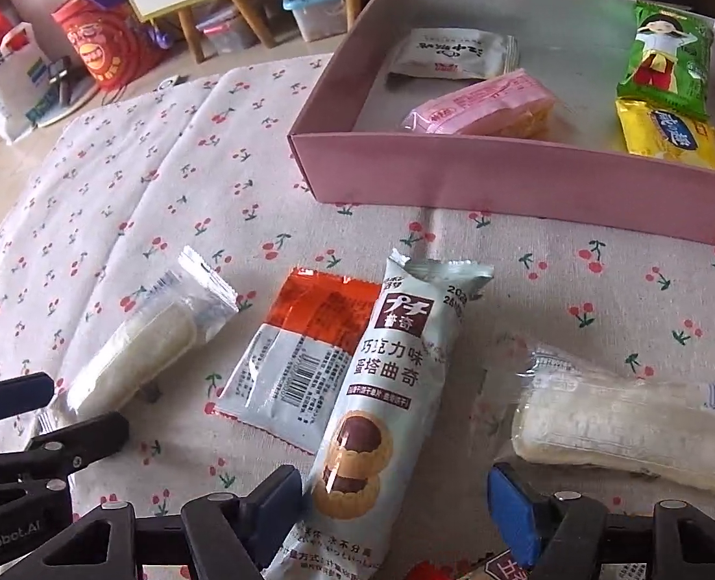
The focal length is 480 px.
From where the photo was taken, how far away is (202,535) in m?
0.074

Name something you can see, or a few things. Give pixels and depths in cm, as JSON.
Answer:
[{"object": "pink box", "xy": [527, 184], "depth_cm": 20.0}, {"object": "orange-and-grey packet", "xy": [300, 365], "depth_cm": 18.4}, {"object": "long white cookie packet", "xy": [371, 404], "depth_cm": 14.5}]

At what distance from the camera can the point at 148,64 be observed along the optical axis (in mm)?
1250

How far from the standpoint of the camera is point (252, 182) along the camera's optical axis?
0.275 metres

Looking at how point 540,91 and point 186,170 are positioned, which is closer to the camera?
point 540,91

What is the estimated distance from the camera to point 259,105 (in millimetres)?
324

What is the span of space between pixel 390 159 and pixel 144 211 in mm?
171

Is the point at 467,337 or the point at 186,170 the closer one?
the point at 467,337

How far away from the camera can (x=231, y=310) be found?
0.686 ft

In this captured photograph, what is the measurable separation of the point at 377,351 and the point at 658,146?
170mm

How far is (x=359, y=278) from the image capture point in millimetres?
206

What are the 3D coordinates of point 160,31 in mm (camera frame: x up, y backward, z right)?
(730, -1127, -550)

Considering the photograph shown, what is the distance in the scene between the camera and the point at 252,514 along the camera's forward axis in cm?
9.2

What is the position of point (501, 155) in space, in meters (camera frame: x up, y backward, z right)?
(0.057, -0.190, 0.058)

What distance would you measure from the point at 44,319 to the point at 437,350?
0.827ft

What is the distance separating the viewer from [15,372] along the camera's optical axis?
0.804ft

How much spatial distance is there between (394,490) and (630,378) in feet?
0.302

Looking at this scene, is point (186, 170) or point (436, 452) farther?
point (186, 170)
